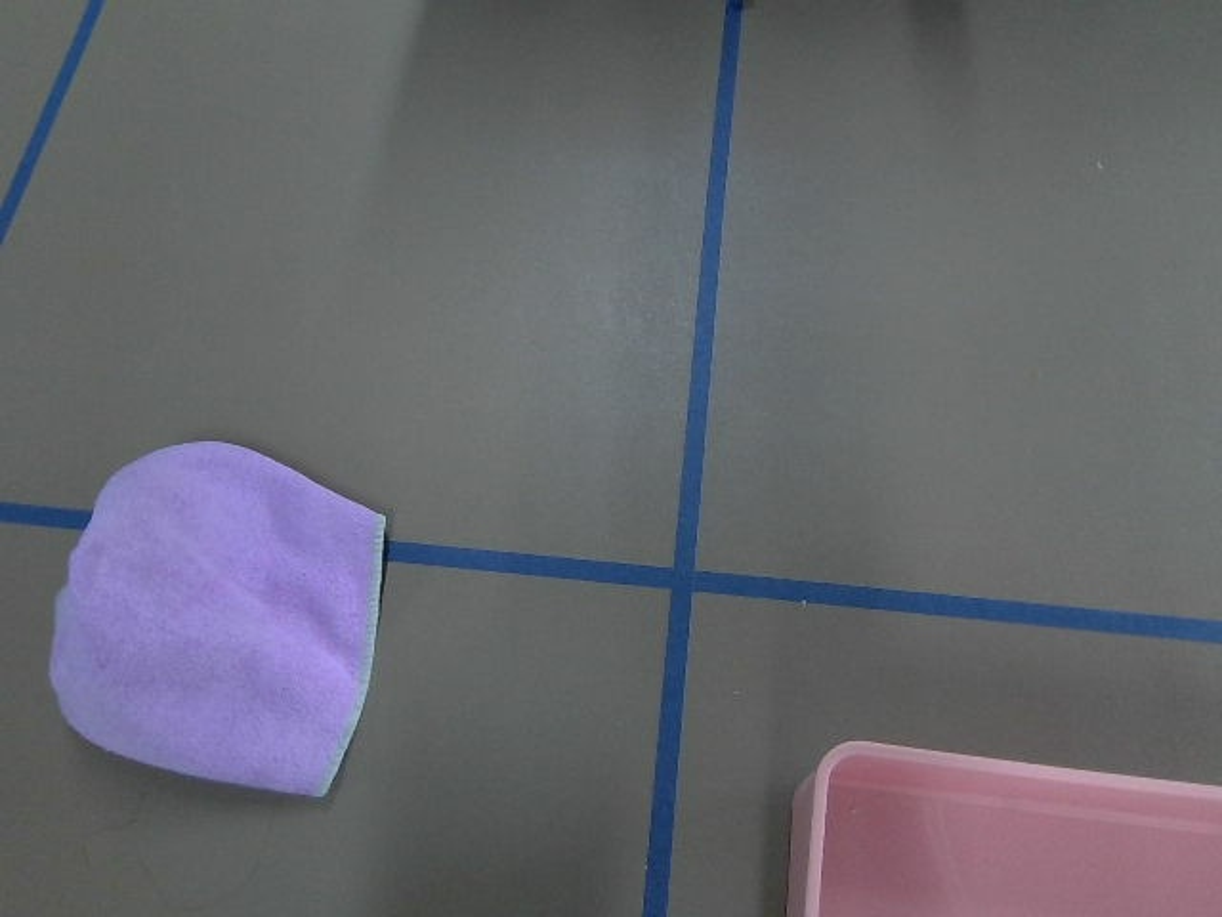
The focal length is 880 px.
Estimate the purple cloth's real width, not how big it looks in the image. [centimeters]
13.1
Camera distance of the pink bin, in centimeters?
37.4
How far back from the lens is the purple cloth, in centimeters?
38.6
